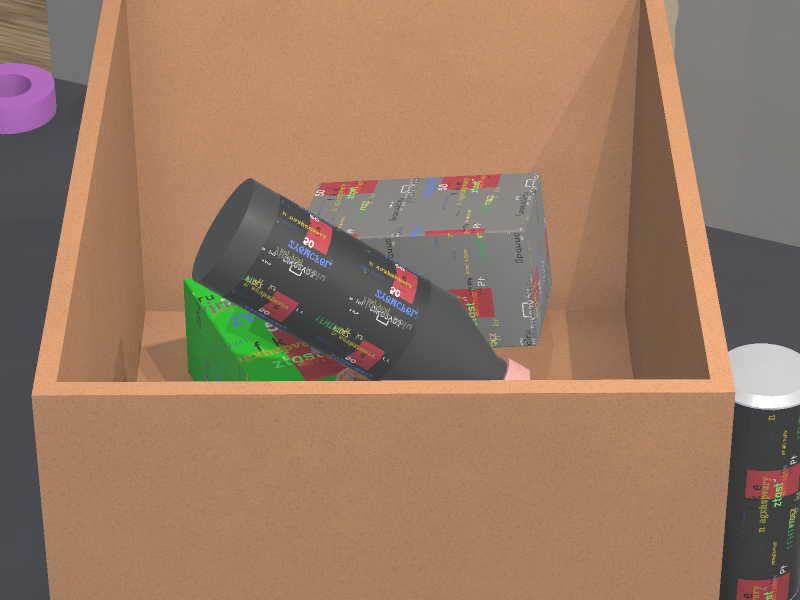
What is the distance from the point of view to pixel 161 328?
1616mm

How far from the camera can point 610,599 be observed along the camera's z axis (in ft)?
4.098

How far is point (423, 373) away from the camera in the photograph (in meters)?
1.379

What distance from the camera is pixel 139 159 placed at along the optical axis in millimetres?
1574

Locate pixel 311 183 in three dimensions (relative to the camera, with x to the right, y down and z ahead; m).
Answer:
(-0.050, -0.066, 1.583)

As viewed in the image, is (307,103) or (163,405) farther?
(307,103)

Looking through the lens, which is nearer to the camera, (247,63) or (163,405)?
(163,405)

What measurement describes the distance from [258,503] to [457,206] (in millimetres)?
286

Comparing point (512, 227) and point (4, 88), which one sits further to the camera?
point (4, 88)

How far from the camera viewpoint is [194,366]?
156.2 centimetres

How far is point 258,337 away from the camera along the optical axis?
4.903 feet

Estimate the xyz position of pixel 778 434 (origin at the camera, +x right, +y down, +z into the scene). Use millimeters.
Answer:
(182, 65, 1340)

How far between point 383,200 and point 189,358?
0.561ft

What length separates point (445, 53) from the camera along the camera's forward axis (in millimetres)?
1538

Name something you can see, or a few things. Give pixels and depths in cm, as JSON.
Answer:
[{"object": "bottle", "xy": [340, 294], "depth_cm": 136.0}]

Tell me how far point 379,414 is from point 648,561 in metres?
0.144

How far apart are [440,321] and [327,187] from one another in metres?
0.148

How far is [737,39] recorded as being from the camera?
6.326 feet
